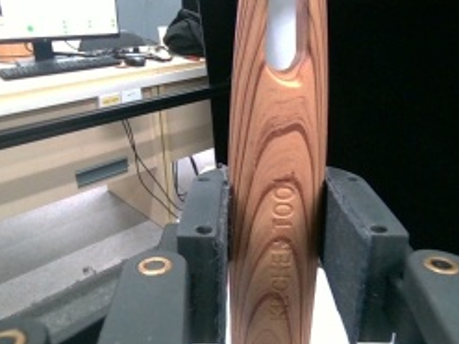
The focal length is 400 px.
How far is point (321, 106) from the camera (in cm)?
9.6
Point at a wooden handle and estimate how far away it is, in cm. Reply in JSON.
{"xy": [278, 100], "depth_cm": 9.3}
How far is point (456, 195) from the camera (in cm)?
112.0
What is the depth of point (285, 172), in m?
0.095
